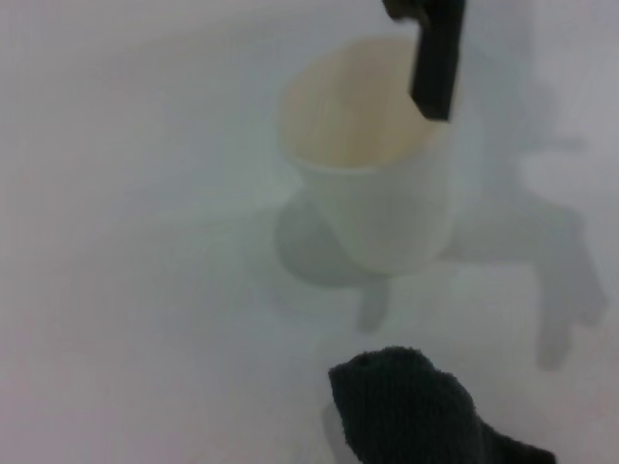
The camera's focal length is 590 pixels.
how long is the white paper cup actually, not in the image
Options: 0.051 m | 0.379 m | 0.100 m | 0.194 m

0.100 m

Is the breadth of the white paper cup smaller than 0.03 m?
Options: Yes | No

No

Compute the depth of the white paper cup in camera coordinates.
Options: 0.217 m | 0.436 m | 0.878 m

0.217 m

